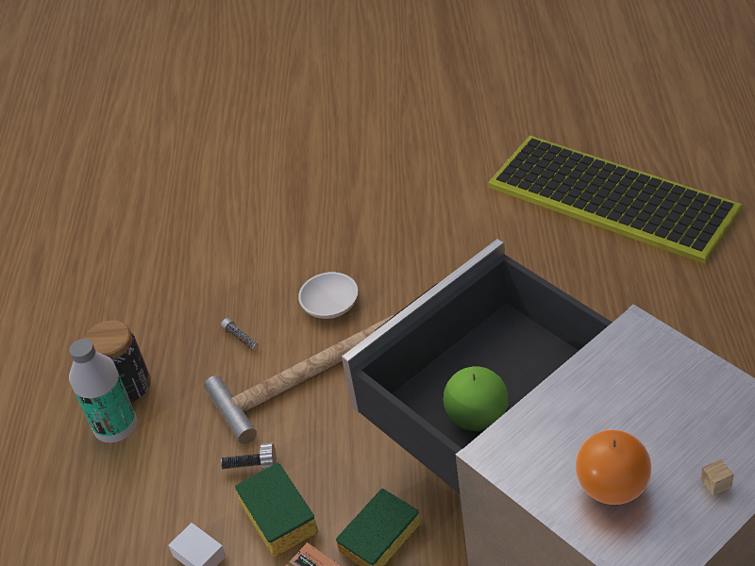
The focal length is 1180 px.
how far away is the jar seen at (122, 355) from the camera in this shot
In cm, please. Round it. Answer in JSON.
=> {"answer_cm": 156}
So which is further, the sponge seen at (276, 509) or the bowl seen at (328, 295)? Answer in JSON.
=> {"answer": "bowl"}
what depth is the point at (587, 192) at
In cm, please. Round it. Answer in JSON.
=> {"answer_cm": 179}
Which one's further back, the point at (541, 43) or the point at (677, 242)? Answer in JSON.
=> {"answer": "point at (541, 43)"}
